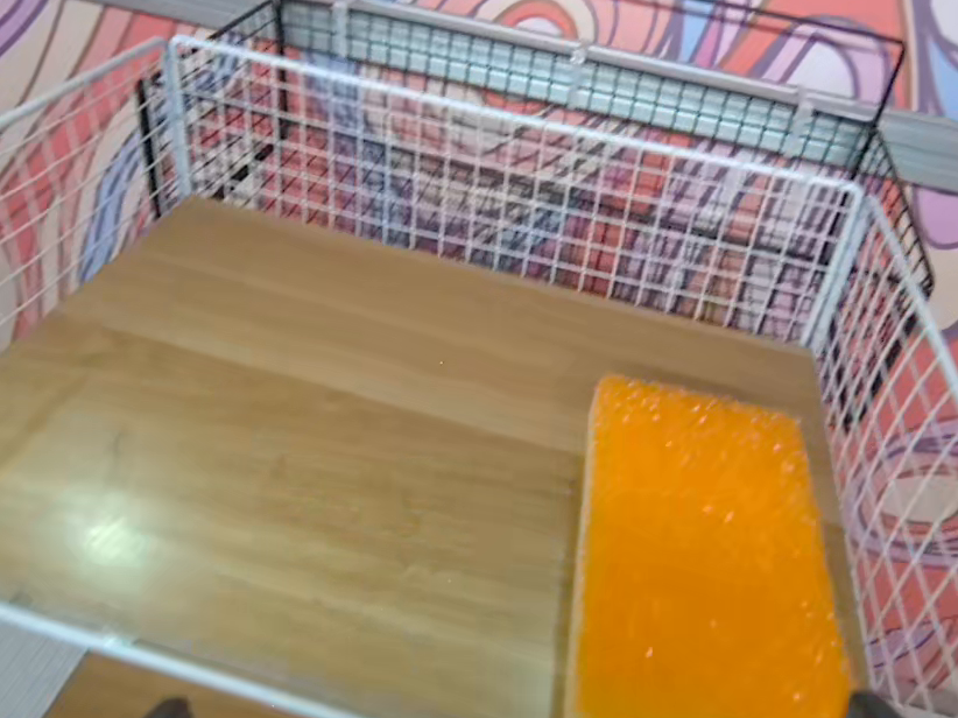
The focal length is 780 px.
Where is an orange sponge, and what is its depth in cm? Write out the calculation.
Position in the image: (709, 674)
Edges: (576, 582), (836, 607)
Span in the image = √((836 - 576)² + (607 - 582)²) = 261 px
Real span ≈ 7.0 cm
Distance from the camera = focal length × real span / span in the image = 780 × 7.0 / 261 = 20.9 cm
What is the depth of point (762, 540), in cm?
22.5
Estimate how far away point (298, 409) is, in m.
0.27
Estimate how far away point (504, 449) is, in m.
0.27
